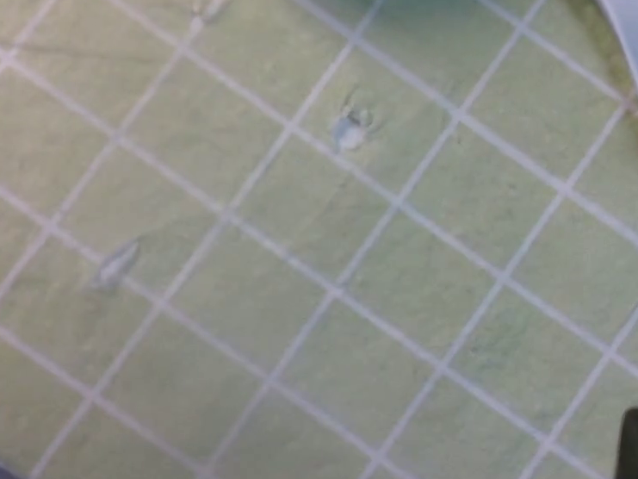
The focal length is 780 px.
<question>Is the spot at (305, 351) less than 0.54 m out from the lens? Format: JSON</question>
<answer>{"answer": true}</answer>
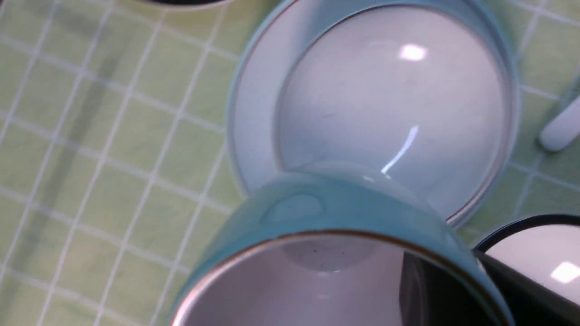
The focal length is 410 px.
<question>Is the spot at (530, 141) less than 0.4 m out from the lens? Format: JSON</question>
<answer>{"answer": true}</answer>
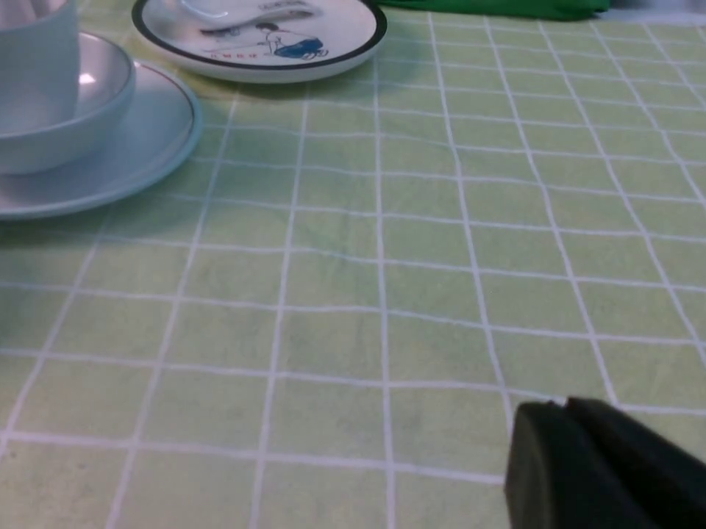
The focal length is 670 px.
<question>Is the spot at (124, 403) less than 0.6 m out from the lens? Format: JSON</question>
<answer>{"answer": true}</answer>
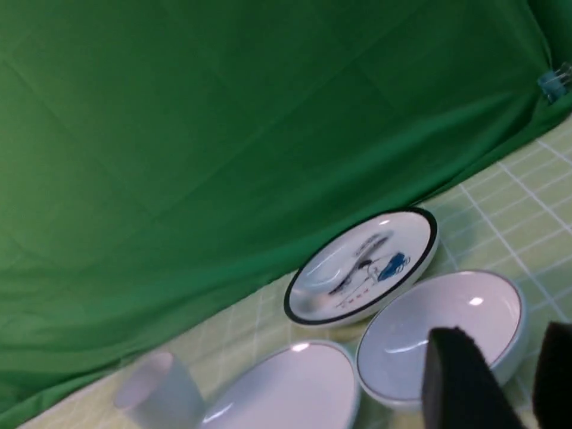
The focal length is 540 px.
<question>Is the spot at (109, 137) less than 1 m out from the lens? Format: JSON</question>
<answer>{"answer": true}</answer>
